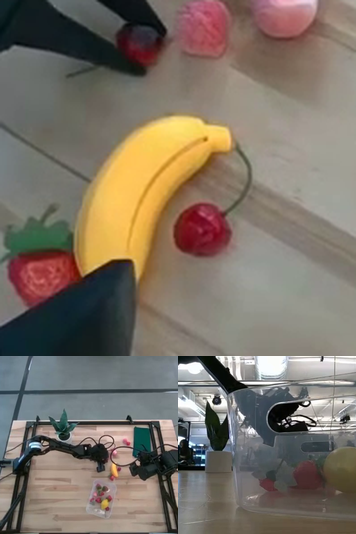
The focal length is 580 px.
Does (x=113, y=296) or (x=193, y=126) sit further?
(x=193, y=126)

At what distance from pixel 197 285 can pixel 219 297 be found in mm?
12

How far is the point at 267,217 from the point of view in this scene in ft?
0.892

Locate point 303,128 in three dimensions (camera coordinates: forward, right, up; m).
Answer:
(0.279, 0.061, 0.024)

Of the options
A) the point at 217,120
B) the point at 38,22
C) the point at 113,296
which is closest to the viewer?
the point at 113,296

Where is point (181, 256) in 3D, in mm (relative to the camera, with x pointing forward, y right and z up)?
(278, 2, -37)

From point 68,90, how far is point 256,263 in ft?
0.446

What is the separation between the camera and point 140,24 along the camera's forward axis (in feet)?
0.981

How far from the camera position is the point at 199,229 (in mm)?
260

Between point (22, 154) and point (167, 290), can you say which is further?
point (22, 154)

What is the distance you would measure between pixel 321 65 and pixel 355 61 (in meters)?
0.017

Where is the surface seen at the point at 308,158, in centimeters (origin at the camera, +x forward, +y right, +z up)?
(27.4, 6.3, 0.9)

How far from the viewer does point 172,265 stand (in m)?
0.278

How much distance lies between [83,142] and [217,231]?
0.091m

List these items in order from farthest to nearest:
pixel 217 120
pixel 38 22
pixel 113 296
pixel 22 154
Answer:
1. pixel 22 154
2. pixel 217 120
3. pixel 38 22
4. pixel 113 296

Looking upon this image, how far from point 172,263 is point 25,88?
0.127 m

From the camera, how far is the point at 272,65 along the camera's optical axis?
0.955 ft

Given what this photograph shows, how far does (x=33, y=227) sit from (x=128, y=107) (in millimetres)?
77

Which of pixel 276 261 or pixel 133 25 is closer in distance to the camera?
pixel 276 261

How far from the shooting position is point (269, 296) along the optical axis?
10.32 inches

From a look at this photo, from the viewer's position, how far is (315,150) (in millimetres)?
274

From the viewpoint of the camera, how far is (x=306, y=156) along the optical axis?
0.274 meters

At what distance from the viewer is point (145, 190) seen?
0.261 m
